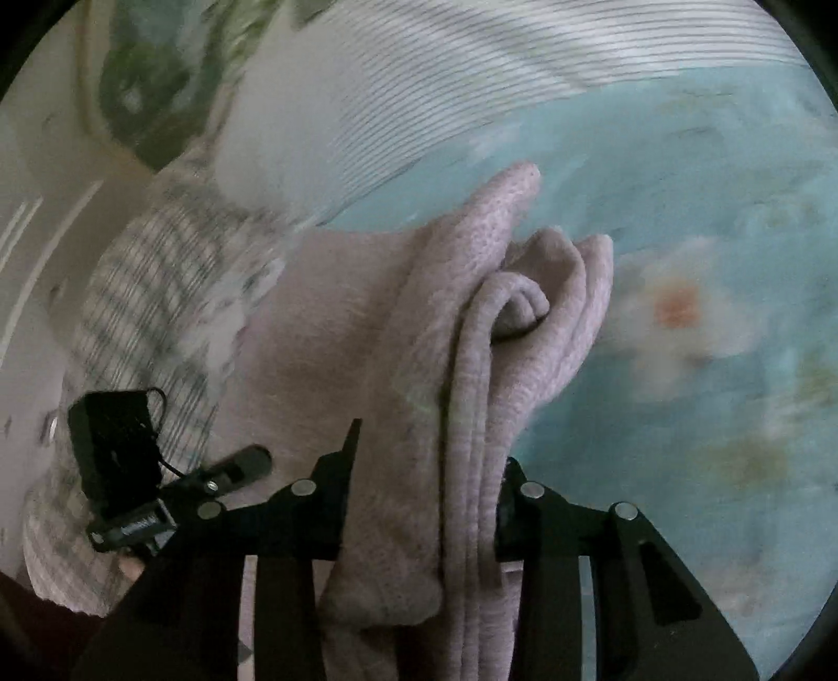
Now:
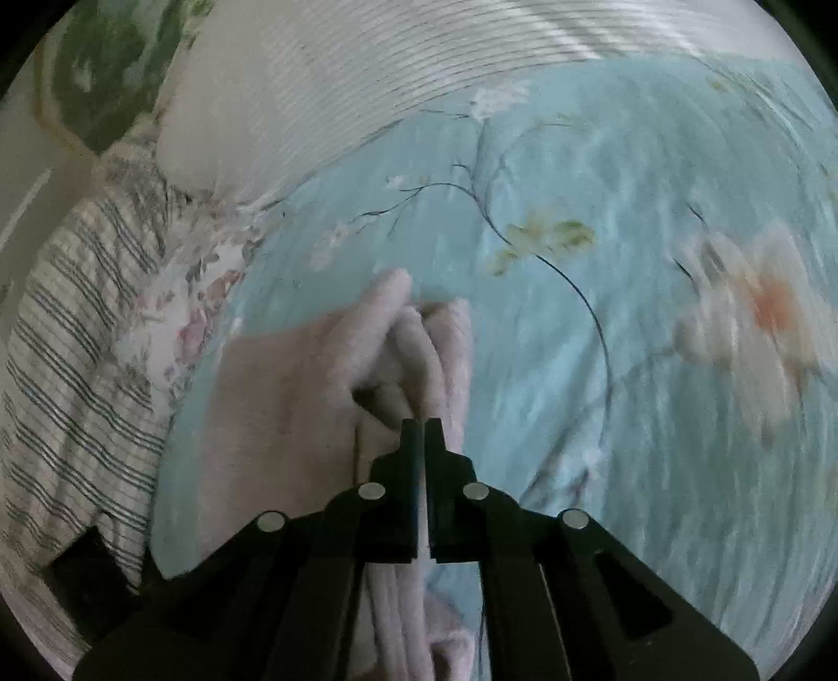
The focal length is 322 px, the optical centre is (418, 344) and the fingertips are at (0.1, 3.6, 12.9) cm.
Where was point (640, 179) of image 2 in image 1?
[592, 204]
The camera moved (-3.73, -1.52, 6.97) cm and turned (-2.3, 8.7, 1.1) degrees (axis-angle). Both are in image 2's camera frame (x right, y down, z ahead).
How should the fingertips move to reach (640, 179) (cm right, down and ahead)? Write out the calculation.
In image 1: (592, 204)
Lens distortion: too large to triangulate
Estimated depth ≈ 13.7 cm
Right of the camera ≈ 13.1 cm
Down from the camera ≈ -9.7 cm
Offset = (right, down, depth) - fingertips = (13.1, -9.7, 13.7) - (0.1, 3.6, 12.9) = (13.0, -13.3, 0.8) cm
Between the fingers? no
